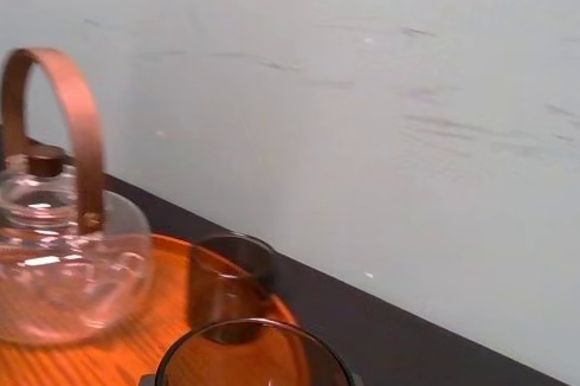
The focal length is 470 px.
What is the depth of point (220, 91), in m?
0.490
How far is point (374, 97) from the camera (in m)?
0.388
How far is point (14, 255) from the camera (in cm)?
29.4
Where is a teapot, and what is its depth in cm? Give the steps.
Location: (47, 256)
Opposite edges: (23, 344), (97, 109)
Size in the image = sqrt((97 - 23)^2 + (344 - 109)^2) = 246 px
Real size ≈ 15.9 cm
Distance from the camera = focal length * real size / size in the image = 470 * 15.9 / 246 = 30.4 cm
